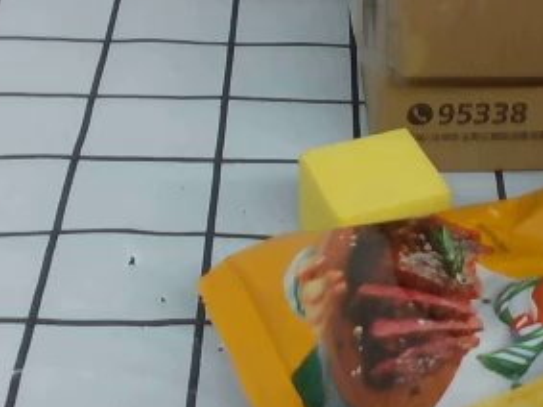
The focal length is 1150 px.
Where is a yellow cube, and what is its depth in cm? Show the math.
Position in the image: (371, 179)
Opposite edges: (299, 190), (434, 168)
Apparent span = sqrt((434 - 299)^2 + (190 - 168)^2) = 137 px
Actual span ≈ 4.2 cm
Depth = focal length * actual span / apparent span = 1150 * 4.2 / 137 = 35.3 cm
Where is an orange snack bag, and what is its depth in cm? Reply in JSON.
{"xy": [519, 400], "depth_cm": 23.8}
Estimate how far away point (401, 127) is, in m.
0.391
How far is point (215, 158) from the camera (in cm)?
41.3
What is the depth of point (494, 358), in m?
0.251
